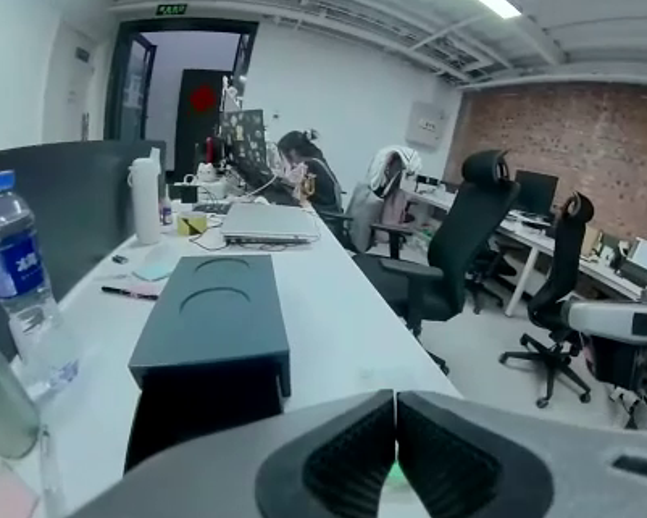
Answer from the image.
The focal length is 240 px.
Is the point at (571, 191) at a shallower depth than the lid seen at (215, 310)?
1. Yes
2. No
2
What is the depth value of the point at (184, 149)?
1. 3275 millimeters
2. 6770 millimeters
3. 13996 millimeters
1
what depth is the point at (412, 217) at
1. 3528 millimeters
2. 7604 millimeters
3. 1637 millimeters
1
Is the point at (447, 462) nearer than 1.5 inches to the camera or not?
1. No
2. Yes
1
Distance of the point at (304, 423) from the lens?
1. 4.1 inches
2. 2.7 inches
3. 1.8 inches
2
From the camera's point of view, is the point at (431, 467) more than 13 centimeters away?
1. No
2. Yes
1
